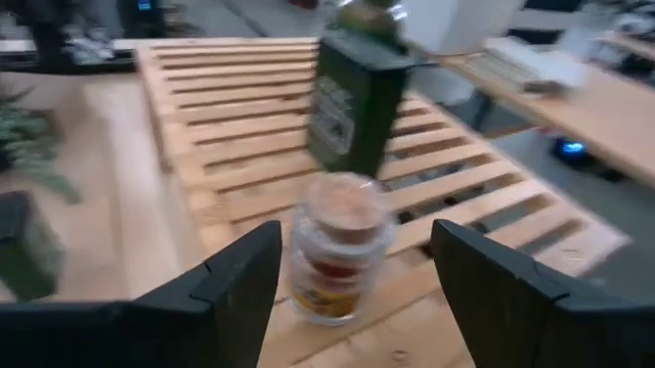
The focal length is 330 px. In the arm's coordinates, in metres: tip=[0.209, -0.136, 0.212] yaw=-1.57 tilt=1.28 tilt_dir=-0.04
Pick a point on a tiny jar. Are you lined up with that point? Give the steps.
Tiny jar: pixel (338, 257)
Going straight down, the gripper lands at: (351, 264)
Gap right in the picture ≈ -0.005 m
Gap up in the picture ≈ 0.001 m
Picture right, in the arm's axes = (cos(yaw), sin(yaw)) = (cos(-1.57), sin(-1.57)) = (0.001, -1.000)
Picture up, in the arm's axes = (-sin(yaw), cos(yaw)) = (1.000, 0.001)
Move = gap right × picture right + gap up × picture up = -0.005 × (0.001, -1.000) + 0.001 × (1.000, 0.001) = (0.001, 0.005) m
Target = tip + move = (0.209, -0.136) + (0.001, 0.005) = (0.210, -0.131) m
Distance to move = √(0.001² + 0.005²) = 0.005 m
Lined up (within 0.02 m)? 0.005 < 0.02, so yes
